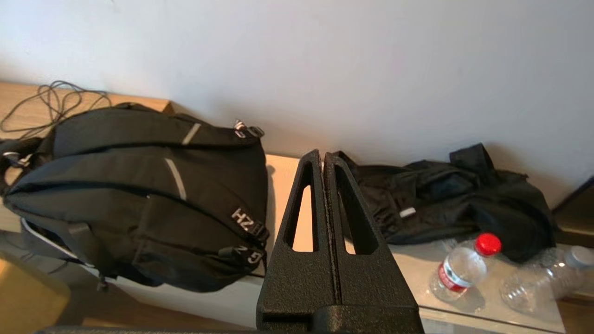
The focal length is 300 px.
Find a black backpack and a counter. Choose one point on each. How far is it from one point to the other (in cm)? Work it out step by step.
Black backpack: at (135, 195), depth ≈ 48.1 cm
Counter: at (283, 169), depth ≈ 80.4 cm
Difference in the image plane ≈ 22.7 cm
Depth difference = 80.4 − 48.1 = 32.3 cm
Total distance = √(difference in the image plane² + depth difference²) = √(22.7² + 32.3²) = 39.5 cm
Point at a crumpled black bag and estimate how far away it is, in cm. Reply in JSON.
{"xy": [445, 200], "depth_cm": 61.4}
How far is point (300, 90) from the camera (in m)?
0.660
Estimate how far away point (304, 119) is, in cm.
72.4
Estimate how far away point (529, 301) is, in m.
0.545
